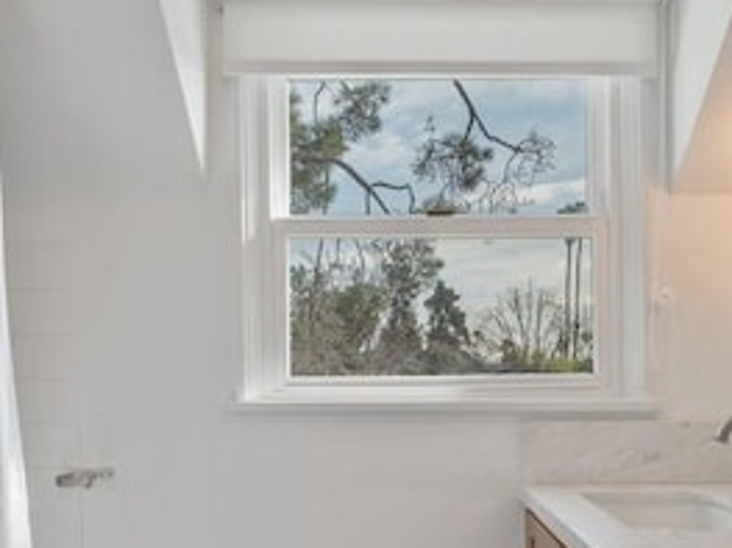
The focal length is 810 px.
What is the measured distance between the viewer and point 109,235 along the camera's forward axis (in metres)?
1.96

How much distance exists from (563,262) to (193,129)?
0.95m

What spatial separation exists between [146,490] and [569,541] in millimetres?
1037

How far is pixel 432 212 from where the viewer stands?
2.08 metres

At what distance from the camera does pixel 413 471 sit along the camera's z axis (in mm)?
1888

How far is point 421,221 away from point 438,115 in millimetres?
283

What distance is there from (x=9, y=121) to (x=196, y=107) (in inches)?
15.9

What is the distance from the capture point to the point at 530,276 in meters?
2.06

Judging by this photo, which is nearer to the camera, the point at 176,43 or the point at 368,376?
the point at 176,43

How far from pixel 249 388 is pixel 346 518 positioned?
1.30 ft

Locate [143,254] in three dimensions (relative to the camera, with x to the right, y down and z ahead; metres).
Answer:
(-0.52, -0.04, 1.96)

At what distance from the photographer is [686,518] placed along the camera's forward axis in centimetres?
173

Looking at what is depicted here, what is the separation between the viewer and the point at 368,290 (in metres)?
2.06

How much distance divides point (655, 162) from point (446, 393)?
2.48 feet

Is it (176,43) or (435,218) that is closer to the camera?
(176,43)

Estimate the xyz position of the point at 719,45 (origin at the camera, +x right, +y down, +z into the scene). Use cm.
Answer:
(71, -45, 166)

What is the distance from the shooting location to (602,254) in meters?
2.04

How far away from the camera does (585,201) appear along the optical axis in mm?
2084

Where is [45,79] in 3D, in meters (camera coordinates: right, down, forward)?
(-0.66, -0.39, 1.76)

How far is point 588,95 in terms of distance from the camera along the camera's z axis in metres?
2.11
